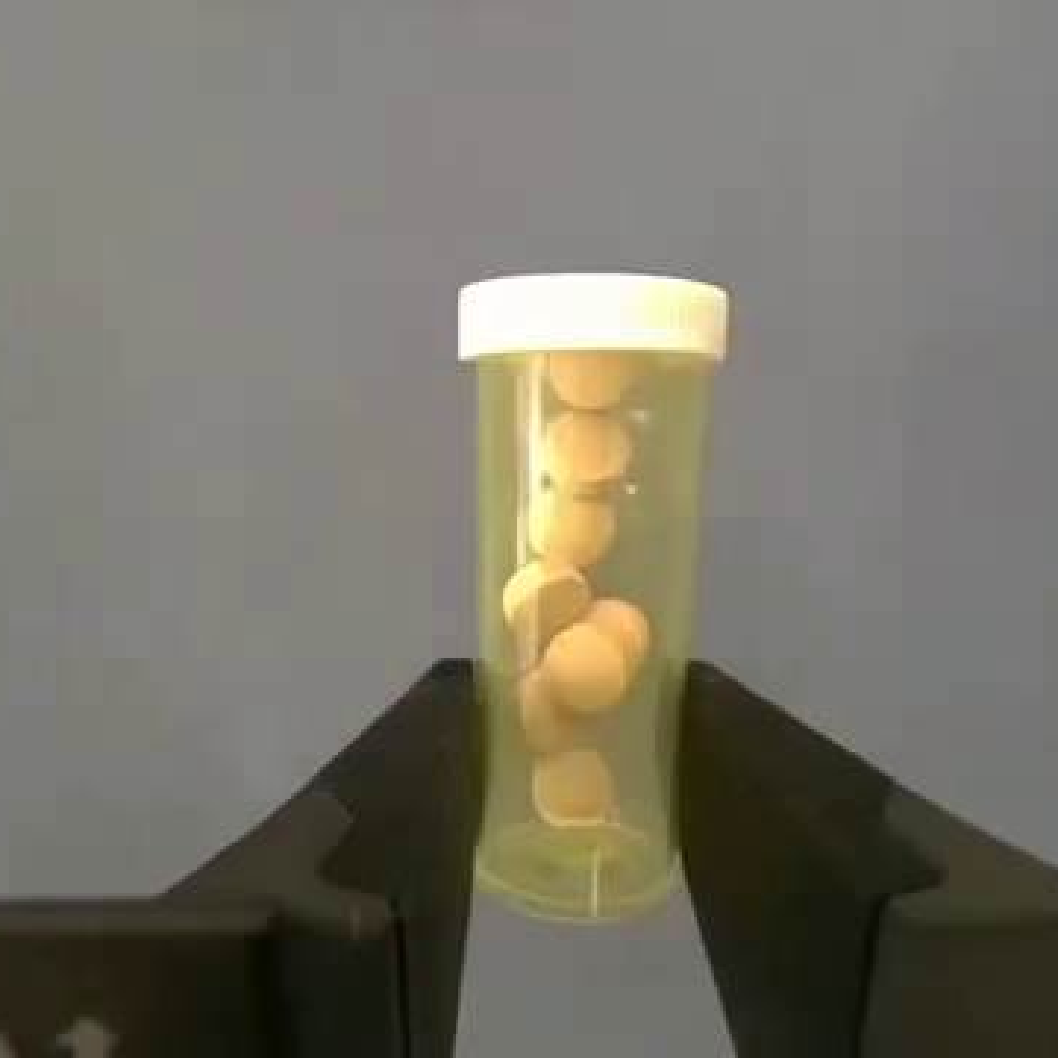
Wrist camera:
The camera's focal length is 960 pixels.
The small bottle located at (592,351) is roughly 2.2 cm across.
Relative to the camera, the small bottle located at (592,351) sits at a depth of 8.5 cm.
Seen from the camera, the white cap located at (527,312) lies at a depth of 8.5 cm.
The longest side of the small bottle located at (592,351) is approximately 6.1 cm.
